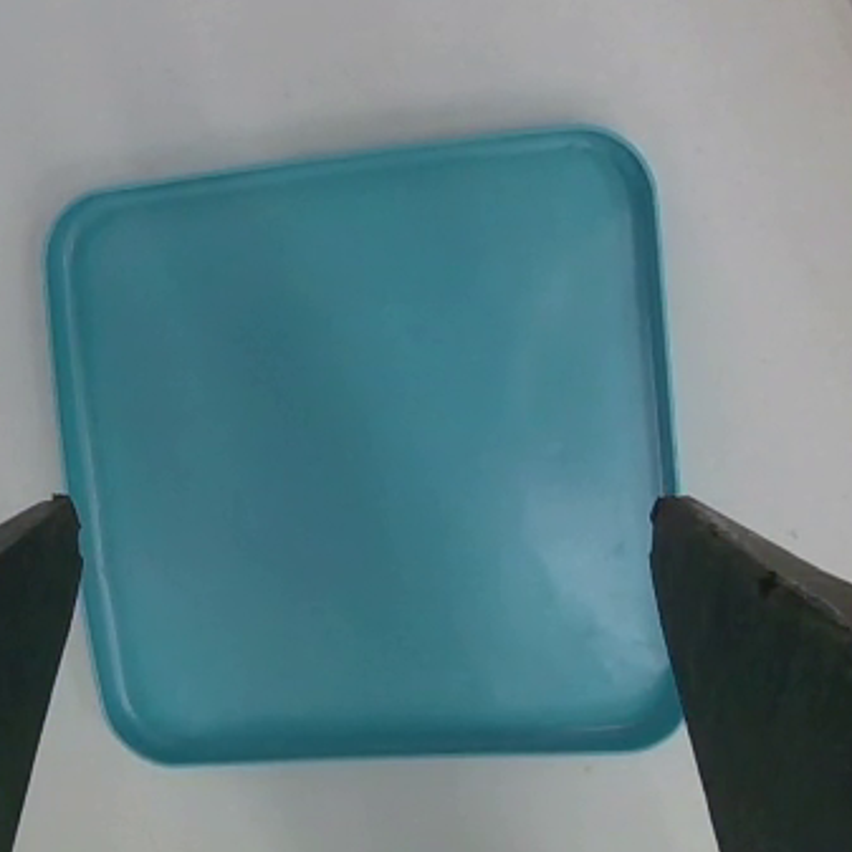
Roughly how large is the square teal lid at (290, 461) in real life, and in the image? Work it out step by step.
Actual size ≈ 18.8 cm
Opposite edges: (69, 479), (671, 432)
Size in pixels = √((671 - 69)² + (479 - 432)²) = 604 px
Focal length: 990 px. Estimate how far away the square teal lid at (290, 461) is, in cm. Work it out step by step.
Distance = focal length × actual size / size in pixels = 990 × 18.8 / 604 = 30.8 cm
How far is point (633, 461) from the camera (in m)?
0.293
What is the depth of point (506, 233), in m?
0.290
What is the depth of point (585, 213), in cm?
28.6
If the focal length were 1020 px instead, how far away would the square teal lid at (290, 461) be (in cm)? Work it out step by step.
Distance = focal length × actual size / size in pixels = 1020 × 18.8 / 604 = 31.7 cm
